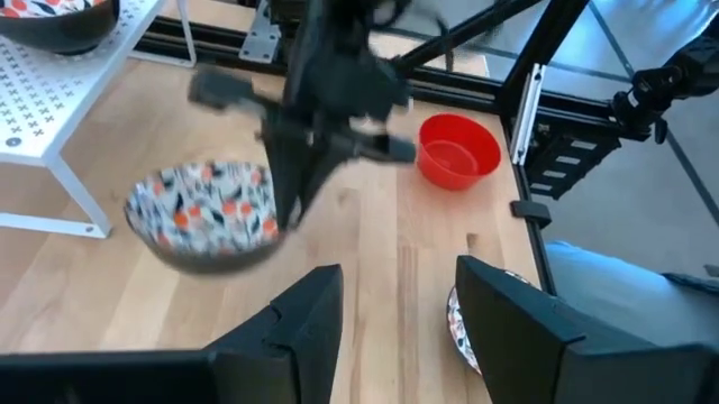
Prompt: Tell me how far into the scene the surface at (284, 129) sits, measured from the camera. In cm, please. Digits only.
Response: 25.6

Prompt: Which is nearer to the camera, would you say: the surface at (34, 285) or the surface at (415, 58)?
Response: surface at (34, 285)

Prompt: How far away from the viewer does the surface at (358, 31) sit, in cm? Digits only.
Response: 26.9

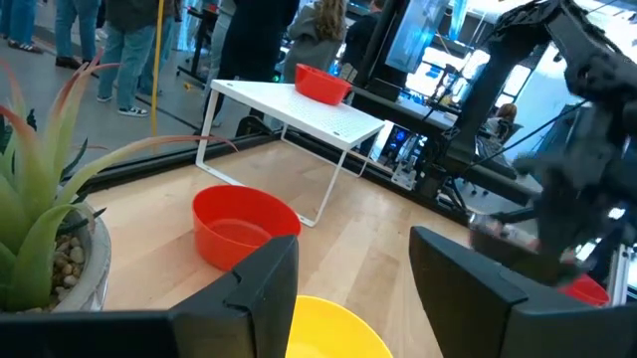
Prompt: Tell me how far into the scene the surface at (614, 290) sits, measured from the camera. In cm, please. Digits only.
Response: 58.3

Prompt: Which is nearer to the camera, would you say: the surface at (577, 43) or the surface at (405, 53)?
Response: surface at (577, 43)

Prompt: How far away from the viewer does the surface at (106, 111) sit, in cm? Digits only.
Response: 233.8

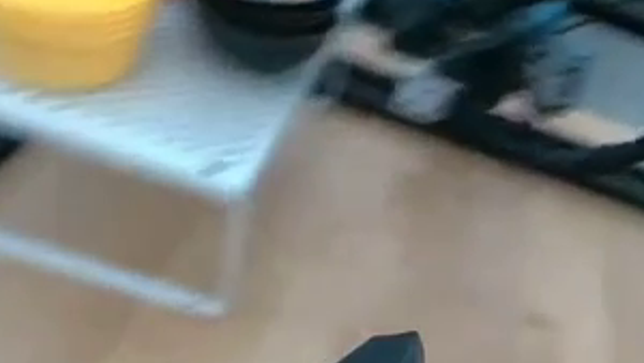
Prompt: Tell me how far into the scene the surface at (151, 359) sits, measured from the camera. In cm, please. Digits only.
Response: 50.8

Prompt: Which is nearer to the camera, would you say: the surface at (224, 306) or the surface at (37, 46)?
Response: surface at (37, 46)

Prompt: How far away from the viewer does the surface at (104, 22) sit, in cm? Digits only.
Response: 44.9

